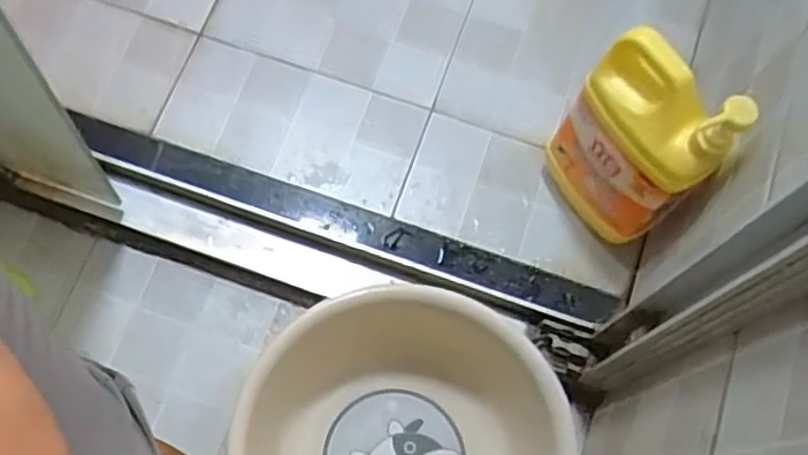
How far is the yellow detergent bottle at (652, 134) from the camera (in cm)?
70.3
